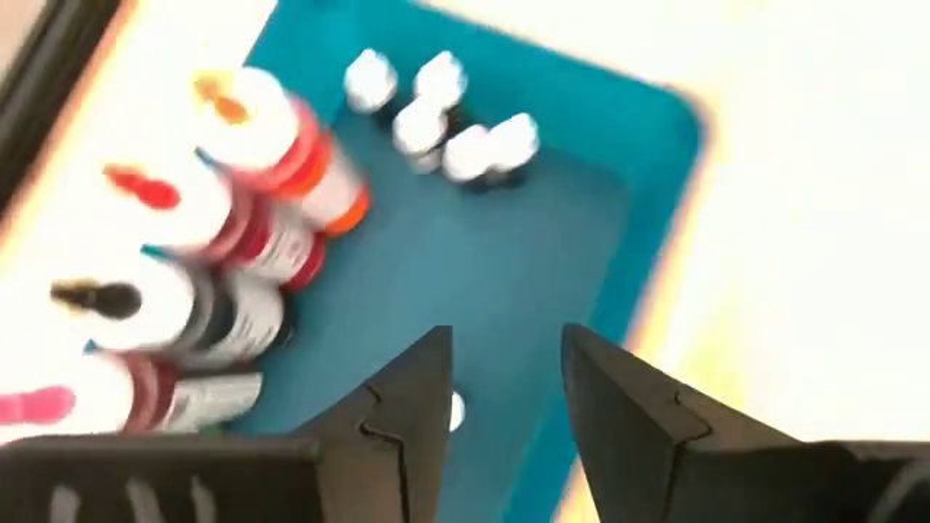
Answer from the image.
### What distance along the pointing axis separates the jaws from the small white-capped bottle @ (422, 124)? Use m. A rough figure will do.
0.13 meters

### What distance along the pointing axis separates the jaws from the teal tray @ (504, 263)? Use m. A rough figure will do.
0.13 meters

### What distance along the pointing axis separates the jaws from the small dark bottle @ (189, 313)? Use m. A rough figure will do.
0.05 meters

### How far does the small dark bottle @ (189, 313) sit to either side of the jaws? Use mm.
104 millimeters left

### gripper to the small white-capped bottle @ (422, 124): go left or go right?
left

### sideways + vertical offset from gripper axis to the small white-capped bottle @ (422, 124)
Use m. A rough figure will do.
0.03 meters left and 0.04 meters up

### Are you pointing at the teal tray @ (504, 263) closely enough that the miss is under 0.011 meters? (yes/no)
no

